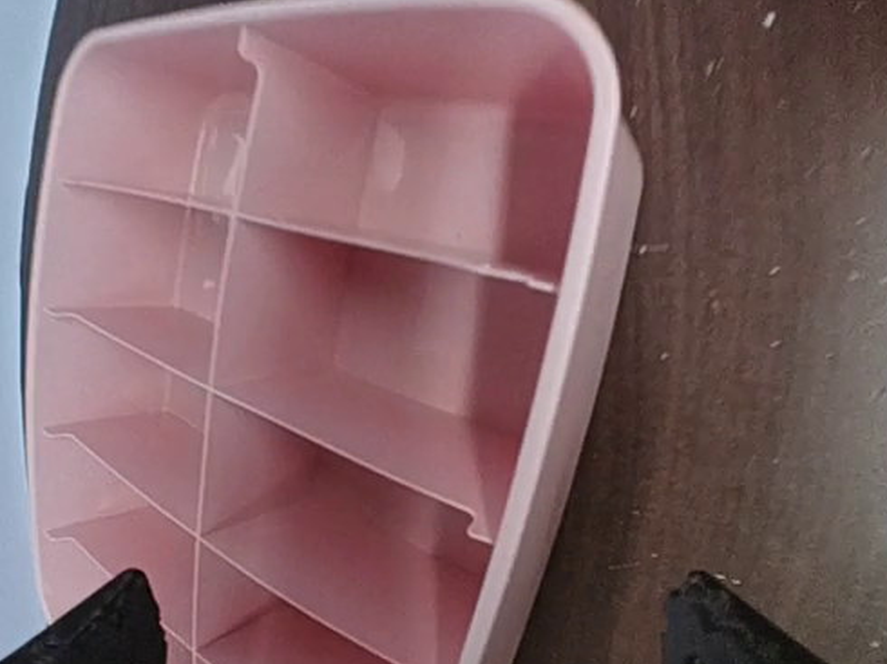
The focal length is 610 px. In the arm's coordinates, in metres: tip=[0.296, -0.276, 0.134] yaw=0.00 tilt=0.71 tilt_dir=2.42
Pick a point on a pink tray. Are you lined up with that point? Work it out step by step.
Pink tray: pixel (572, 337)
Spot straight below the gripper: (509, 544)
Error right in the image ≈ 0.014 m
Error up in the image ≈ 0.046 m
Image right, in the arm's axes = (cos(yaw), sin(yaw)) = (cos(0.00), sin(0.00)) = (1.000, 0.000)
Image up, in the arm's axes = (-sin(yaw), cos(yaw)) = (0.000, 1.000)
Move = error right * image right + error up * image up = 0.014 * (1.000, 0.000) + 0.046 * (0.000, 1.000) = (0.014, 0.046) m
New position = tip + move = (0.296, -0.276) + (0.014, 0.046) = (0.310, -0.230) m
Length of the move = sqrt(0.014^2 + 0.046^2) = 0.048 m
Lined up (within 0.02 m)? 0.048 >= 0.02, so no
